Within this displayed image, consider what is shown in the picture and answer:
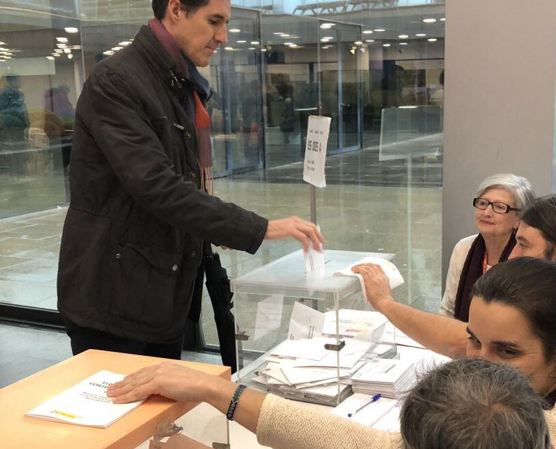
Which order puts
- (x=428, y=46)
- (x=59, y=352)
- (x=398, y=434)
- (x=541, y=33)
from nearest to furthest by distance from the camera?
(x=398, y=434) → (x=541, y=33) → (x=428, y=46) → (x=59, y=352)

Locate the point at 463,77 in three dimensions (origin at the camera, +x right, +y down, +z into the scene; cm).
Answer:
(75, -60, 300)

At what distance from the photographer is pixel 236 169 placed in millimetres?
4247

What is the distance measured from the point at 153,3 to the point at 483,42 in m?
1.45

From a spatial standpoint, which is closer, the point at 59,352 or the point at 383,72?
the point at 383,72

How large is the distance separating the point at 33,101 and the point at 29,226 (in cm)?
86

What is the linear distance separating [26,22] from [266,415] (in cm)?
415

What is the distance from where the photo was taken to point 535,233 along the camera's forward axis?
1985 mm

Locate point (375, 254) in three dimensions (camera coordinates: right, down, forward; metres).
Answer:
(0.30, 0.09, 2.23)

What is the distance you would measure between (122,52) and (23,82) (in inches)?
123

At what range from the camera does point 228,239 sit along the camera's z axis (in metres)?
1.95

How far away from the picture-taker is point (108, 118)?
6.27ft

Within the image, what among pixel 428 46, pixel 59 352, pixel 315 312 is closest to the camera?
pixel 315 312

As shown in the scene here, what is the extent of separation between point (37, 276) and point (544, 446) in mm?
4728

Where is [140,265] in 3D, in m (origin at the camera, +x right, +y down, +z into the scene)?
(-0.36, 0.11, 1.98)

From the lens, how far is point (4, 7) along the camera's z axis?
4.80 m

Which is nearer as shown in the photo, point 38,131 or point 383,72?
point 383,72

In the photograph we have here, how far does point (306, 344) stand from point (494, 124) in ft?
4.67

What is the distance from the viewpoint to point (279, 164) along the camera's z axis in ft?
13.8

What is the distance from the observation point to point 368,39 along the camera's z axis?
3.64 m

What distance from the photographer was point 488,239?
8.65 feet

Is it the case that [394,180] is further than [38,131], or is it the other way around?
[38,131]

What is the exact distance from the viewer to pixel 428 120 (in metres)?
3.57
